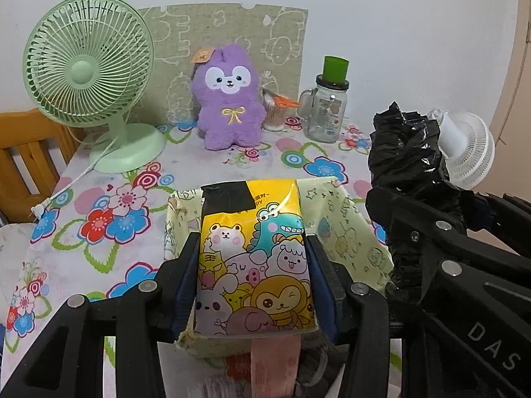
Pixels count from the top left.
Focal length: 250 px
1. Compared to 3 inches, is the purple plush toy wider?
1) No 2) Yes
2
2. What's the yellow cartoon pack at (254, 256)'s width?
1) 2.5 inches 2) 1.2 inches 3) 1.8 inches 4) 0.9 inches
3
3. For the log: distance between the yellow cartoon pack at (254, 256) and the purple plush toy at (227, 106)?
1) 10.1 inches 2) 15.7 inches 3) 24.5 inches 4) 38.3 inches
2
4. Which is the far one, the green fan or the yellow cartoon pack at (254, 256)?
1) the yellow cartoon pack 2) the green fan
2
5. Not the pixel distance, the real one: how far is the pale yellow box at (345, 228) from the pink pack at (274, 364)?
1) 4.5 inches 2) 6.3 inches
2
